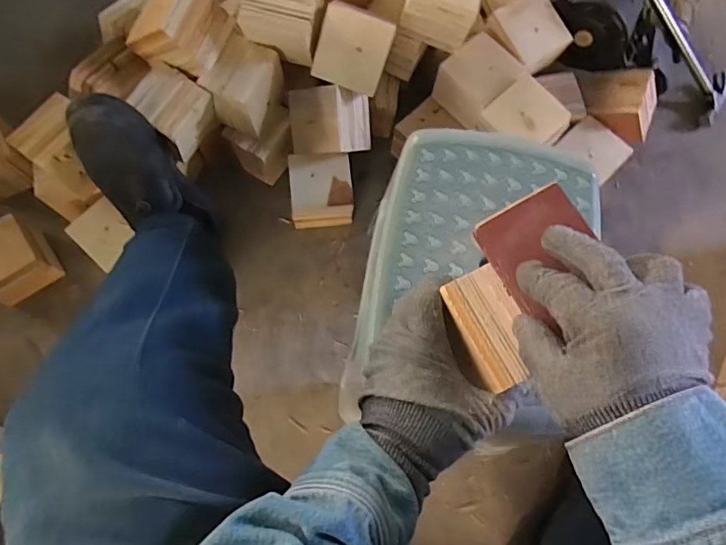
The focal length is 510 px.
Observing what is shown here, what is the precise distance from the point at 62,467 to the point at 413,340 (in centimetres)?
24.8

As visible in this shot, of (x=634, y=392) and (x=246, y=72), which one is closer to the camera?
(x=634, y=392)

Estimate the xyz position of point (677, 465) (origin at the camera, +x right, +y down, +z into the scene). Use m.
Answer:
(0.165, 0.101, 0.268)

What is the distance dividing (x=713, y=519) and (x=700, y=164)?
0.800 meters

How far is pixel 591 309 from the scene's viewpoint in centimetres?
30.6

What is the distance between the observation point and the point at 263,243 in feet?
2.783

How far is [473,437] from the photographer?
1.249ft

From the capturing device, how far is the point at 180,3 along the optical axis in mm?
679

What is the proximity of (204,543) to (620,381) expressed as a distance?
0.850 feet

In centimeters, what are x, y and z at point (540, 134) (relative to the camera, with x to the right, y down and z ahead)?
(25.3, -19.7, 72.7)

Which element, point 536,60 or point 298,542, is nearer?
point 298,542

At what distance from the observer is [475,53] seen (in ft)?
2.453

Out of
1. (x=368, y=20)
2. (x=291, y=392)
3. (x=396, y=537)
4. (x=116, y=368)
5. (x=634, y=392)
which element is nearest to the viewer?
(x=634, y=392)

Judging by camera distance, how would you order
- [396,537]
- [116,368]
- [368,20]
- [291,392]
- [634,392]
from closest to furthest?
[634,392] < [396,537] < [116,368] < [368,20] < [291,392]

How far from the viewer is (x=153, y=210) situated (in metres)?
0.715

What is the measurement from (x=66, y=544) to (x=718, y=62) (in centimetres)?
119.6

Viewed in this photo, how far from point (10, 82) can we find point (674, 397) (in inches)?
55.88

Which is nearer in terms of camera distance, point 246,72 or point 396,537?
point 396,537

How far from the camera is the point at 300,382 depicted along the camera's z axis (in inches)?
30.47

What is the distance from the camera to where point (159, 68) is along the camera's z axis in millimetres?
711

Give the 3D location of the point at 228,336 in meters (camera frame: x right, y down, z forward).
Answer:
(-0.156, 0.075, 0.593)

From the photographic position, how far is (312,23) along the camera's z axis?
694 millimetres

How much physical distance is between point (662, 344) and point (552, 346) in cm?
6.6
